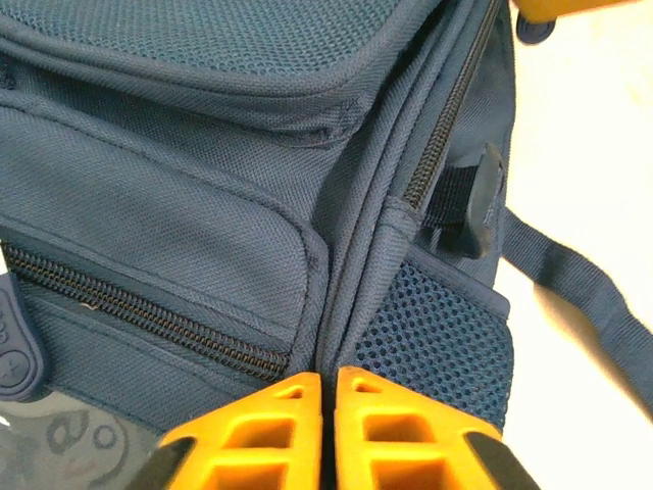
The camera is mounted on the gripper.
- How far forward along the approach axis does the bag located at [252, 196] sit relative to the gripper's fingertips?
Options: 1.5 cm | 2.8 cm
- 2.8 cm
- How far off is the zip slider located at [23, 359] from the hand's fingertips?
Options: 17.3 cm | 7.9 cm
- 7.9 cm
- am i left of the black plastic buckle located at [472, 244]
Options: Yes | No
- Yes
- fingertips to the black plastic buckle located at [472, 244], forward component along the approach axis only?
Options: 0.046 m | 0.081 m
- 0.046 m
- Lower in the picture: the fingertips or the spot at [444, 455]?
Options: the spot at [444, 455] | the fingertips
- the spot at [444, 455]
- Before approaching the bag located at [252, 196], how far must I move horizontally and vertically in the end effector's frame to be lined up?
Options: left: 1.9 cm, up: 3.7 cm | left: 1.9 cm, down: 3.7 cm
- left: 1.9 cm, up: 3.7 cm
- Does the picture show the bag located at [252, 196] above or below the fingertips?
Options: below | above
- above
